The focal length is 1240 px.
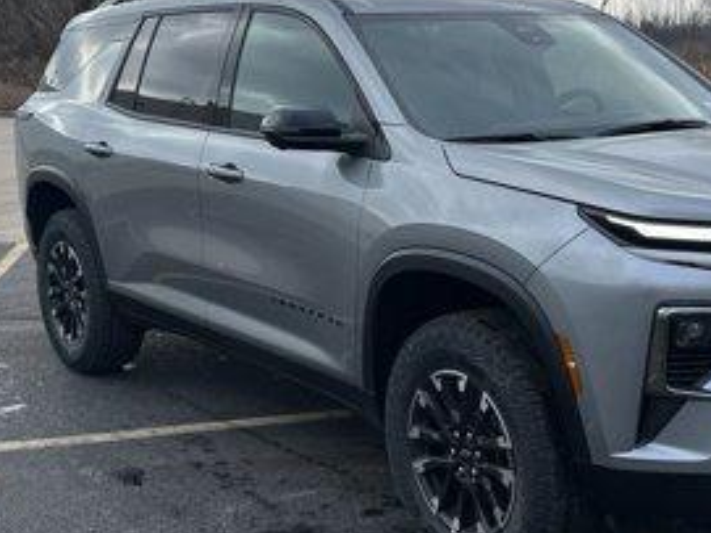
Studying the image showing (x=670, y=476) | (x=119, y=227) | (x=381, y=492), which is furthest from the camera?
(x=119, y=227)

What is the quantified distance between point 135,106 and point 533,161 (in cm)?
254

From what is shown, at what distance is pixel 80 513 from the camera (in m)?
4.52

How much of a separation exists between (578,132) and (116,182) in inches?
90.9

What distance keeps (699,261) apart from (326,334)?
1.51 m

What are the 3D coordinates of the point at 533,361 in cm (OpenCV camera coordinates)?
(50, 26, 344)

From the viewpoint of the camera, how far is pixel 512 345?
3489 mm

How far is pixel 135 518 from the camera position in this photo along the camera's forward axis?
4.45 metres

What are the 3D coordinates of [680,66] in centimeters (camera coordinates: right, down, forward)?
(131, -80, 489)

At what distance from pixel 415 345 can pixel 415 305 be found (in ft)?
0.67

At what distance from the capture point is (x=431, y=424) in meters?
3.80

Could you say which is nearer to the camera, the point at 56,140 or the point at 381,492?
the point at 381,492

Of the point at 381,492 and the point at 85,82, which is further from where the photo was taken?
the point at 85,82

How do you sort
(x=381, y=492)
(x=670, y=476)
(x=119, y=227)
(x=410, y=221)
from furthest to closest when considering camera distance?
1. (x=119, y=227)
2. (x=381, y=492)
3. (x=410, y=221)
4. (x=670, y=476)

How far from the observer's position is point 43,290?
6514 mm

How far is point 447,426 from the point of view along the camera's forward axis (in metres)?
3.73

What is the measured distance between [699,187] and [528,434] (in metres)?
0.81

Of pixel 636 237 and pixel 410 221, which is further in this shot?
pixel 410 221

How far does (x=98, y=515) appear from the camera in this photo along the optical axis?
177 inches

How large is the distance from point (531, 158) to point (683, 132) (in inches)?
30.0

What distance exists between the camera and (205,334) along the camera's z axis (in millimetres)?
4994

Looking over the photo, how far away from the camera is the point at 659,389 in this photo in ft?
10.2

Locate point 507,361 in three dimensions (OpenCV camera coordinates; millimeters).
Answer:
(425, 263, 3449)
